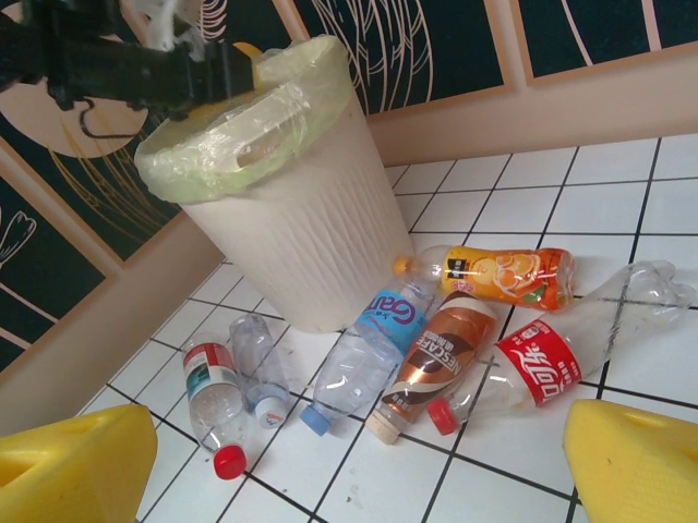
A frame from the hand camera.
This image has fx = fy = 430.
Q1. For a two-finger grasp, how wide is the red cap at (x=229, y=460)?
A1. Width-wise, the red cap at (x=229, y=460) comes in at 3.1 cm.

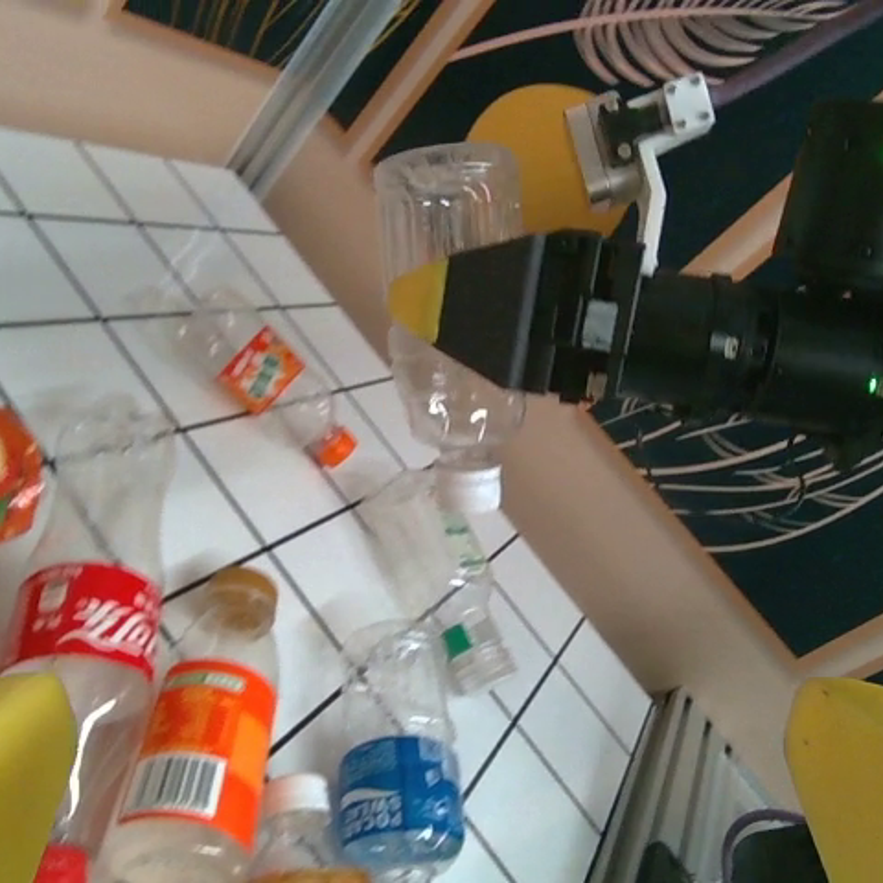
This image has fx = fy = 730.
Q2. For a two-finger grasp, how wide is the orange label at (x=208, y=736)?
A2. Width-wise, the orange label at (x=208, y=736) comes in at 5.2 cm.

